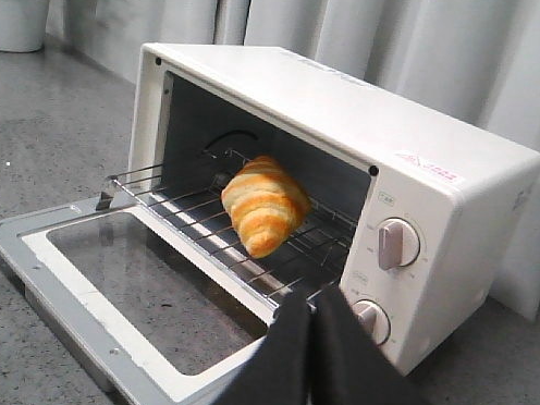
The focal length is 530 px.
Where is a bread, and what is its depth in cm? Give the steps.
Pixel: (267, 205)
Edges: (237, 230), (290, 177)
Span in pixels = sqrt((290 - 237)^2 + (230 - 177)^2) = 75 px
Actual span ≈ 7.3 cm
Distance = focal length * actual span / span in pixels = 530 * 7.3 / 75 = 51.6 cm
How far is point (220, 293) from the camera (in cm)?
53.1
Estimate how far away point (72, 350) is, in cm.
41.8
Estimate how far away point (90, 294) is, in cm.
43.9
